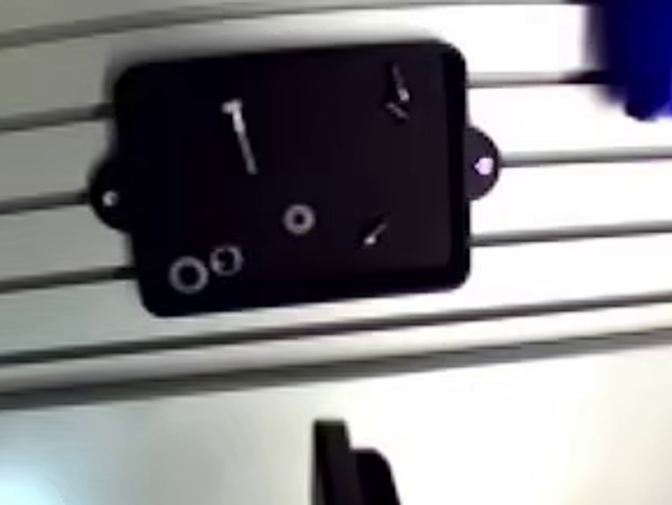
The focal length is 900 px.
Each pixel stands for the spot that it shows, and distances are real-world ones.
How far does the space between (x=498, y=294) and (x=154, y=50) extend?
0.261 m

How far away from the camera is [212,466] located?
570 millimetres

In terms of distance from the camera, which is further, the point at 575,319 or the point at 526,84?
the point at 575,319

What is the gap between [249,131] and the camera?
20.09 inches

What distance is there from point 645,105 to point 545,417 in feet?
0.729

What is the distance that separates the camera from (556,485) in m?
0.608

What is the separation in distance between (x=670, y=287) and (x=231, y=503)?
13.14 inches

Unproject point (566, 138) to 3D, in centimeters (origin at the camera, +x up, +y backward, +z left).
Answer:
(7.2, -53.9, -14.3)

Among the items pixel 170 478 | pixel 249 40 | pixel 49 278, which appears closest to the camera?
pixel 249 40

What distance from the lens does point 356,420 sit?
571mm

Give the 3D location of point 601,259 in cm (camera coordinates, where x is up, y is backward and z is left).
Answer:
(-0.2, -56.8, -17.4)

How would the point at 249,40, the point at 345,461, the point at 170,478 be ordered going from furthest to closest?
the point at 170,478, the point at 249,40, the point at 345,461

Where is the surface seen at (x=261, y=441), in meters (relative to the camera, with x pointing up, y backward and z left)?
(-0.122, -0.568, 0.048)

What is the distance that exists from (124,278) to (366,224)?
0.150 meters

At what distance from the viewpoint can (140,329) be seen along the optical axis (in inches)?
21.46

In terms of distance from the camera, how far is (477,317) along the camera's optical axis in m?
0.573

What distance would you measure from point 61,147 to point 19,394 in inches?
6.52

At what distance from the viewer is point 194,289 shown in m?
0.534

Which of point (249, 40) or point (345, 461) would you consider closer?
point (345, 461)

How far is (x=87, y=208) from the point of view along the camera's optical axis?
1.699 ft

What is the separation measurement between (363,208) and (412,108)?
6.7cm

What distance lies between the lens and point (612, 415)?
595 millimetres

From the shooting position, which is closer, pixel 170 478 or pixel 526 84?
pixel 526 84
